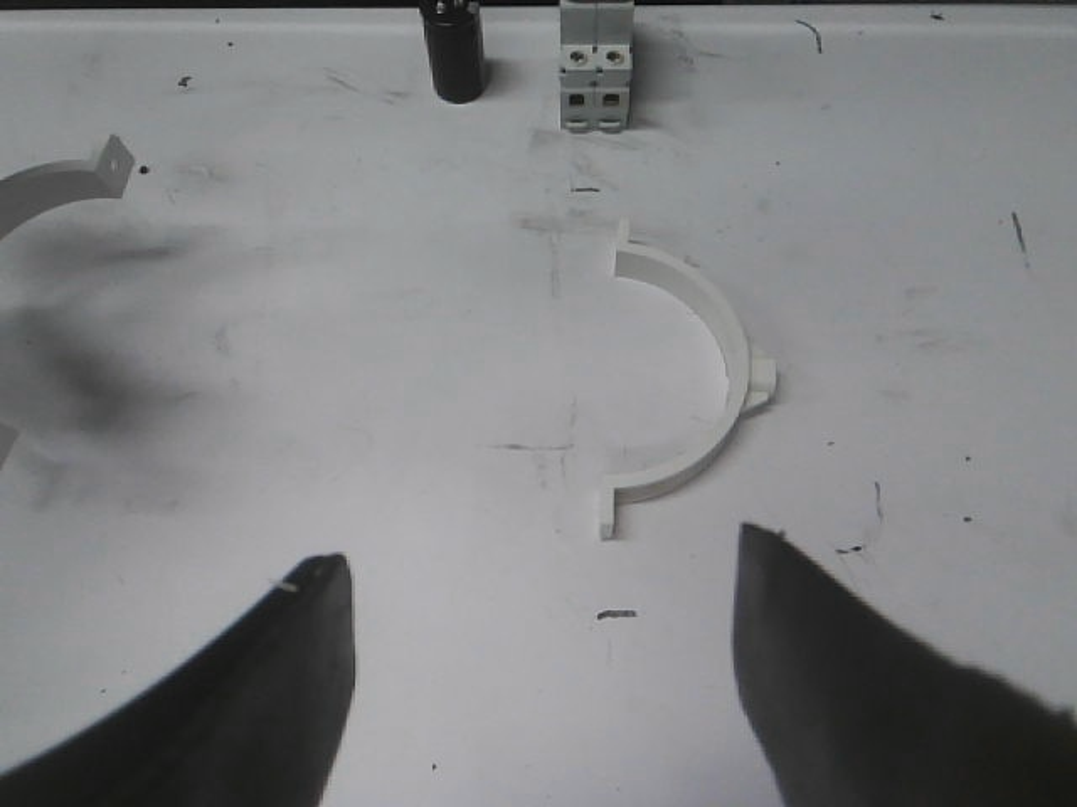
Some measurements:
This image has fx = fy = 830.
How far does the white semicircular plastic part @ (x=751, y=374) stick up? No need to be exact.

2 centimeters

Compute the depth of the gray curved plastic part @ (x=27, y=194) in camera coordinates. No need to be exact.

35 centimeters

